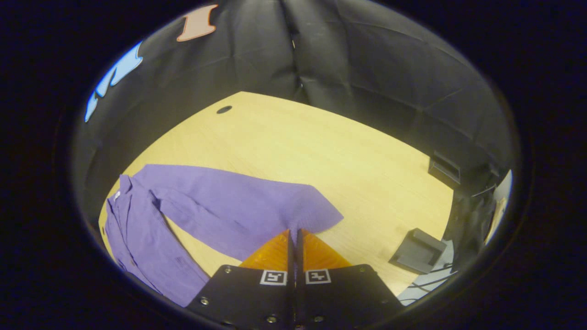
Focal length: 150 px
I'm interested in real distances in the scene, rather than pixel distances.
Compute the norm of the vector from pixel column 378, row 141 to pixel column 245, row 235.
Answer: They're about 10.8 inches apart.
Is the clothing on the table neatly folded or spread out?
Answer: Spread out, not neatly folded
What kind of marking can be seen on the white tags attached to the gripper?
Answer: The tags carry blocky black-and-white square patterns, like coded markers.
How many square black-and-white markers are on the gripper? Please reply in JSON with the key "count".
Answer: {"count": 2}
